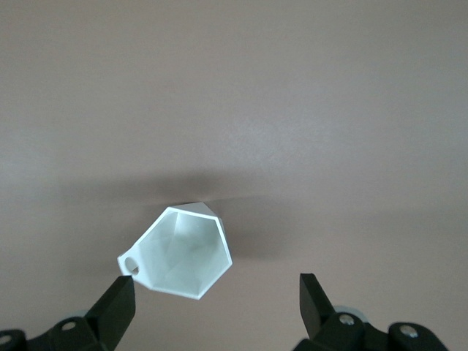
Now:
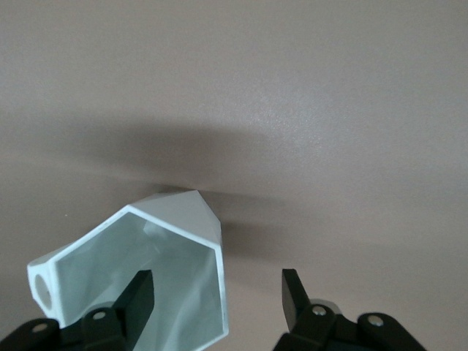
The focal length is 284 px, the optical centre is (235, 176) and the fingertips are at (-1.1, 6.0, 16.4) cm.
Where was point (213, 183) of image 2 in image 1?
[212, 195]
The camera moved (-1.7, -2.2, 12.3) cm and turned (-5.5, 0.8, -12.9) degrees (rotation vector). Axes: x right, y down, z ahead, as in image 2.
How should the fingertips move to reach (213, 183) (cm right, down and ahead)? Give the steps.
Match in image 1: (212, 195)
Lens distortion: small
Corrected for the turn = (212, 195) rotated by (5.5, -0.8, 12.9) degrees = (207, 162)
Parallax in y = 162 - 183 = -21 px
Pixels from centre = 162 - 176 = -14 px
Depth = (focal length * move down - pixels from centre * move ahead) / parallax = (284 * (-2.2) - (-14) * 12.3) / (-21) = (-624.8 - (-172.2)) / (-21) = -452.6 / (-21) = 21.6 cm
Right of the camera = (x - centre x) * depth / focal length = (213 - 235) * 21.6 / 284 = -1.7 cm
Down from the camera = (y - centre y) * depth / focal length = (183 - 176) * 21.6 / 284 = 0.5 cm
From the fingertips = (right, down, depth) - fingertips = (-1.7, 0.5, 21.6) - (-1.1, 6.0, 16.4) = (-0.6, -5.5, 5.2) cm
Between the fingers? no
